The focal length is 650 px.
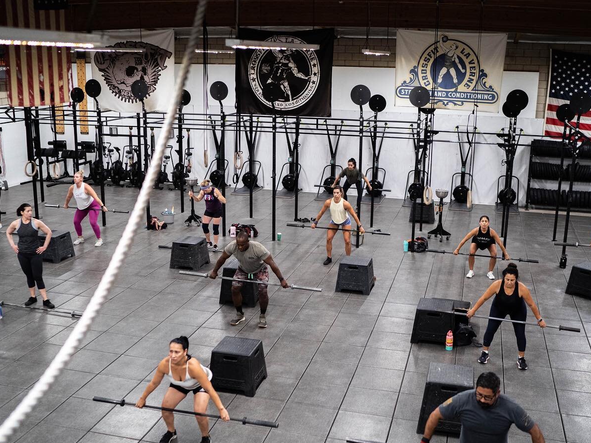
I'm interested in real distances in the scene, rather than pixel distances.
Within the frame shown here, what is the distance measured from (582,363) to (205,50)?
718cm

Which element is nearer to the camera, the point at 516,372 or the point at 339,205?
the point at 516,372

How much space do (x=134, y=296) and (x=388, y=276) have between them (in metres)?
3.91

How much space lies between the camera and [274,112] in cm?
1155

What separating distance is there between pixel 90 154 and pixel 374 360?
12970 millimetres

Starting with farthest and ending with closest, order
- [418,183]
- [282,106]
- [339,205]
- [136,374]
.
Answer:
[282,106], [418,183], [339,205], [136,374]

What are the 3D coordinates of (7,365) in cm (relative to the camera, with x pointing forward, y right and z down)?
(710, -315, 157)

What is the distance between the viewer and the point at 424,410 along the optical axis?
5.86 meters

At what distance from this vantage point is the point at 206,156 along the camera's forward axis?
14.3 m

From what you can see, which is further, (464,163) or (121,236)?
(464,163)

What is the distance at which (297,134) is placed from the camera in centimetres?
1256

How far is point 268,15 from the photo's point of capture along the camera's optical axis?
518 inches

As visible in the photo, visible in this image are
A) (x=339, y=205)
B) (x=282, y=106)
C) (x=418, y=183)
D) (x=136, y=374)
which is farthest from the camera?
(x=282, y=106)

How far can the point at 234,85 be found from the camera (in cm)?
1683

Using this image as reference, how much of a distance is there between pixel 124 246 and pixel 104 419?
514 centimetres

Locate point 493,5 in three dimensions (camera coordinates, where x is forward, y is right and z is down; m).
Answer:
(10.36, 3.17, -3.46)

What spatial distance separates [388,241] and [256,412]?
6.64 metres

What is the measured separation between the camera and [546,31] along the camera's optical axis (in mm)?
12695

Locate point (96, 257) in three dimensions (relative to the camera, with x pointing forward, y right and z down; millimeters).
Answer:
(10963, -3355, 602)

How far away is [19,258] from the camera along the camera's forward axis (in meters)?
8.48

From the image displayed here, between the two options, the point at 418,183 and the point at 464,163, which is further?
the point at 464,163

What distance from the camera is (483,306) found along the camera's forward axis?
29.5 feet

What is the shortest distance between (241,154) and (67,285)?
711cm
